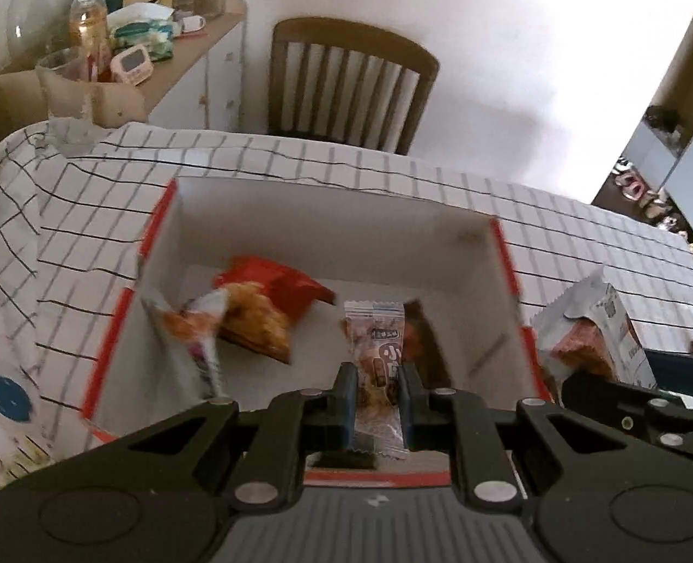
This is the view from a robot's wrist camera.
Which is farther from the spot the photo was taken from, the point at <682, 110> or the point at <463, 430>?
The point at <682, 110> is the farther one.
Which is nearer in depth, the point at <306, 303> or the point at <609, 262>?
The point at <306, 303> is closer.
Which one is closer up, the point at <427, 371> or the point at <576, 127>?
Should be the point at <427, 371>.
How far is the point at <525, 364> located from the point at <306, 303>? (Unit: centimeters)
They're about 17.4 cm apart.
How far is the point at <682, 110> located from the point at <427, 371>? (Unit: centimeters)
It comes to 313.8 cm.
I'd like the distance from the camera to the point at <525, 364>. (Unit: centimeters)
It's about 24.6 cm away.
